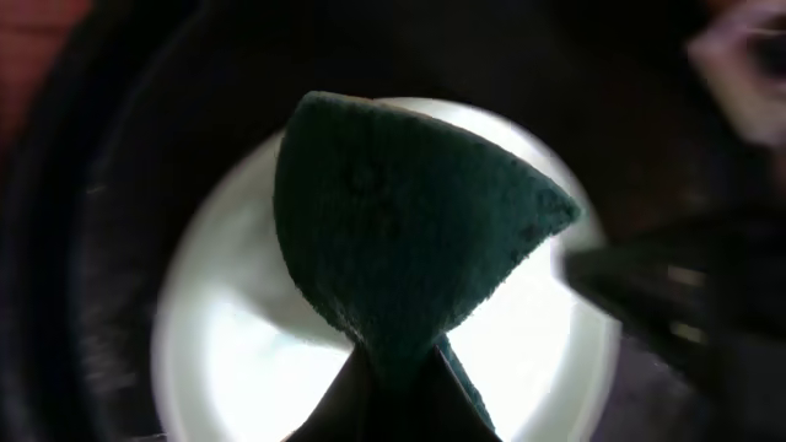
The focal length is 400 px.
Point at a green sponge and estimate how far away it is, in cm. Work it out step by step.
Pixel: (413, 209)
Opposite edges: (356, 344), (452, 125)
Apparent size = √((452 - 356)² + (344 - 125)²) = 239 px
Real size ≈ 5.1 cm
Depth = focal length · real size / apparent size = 400 · 5.1 / 239 = 8.5 cm
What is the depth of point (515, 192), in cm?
8.3
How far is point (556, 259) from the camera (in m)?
0.193
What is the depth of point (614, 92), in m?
0.203
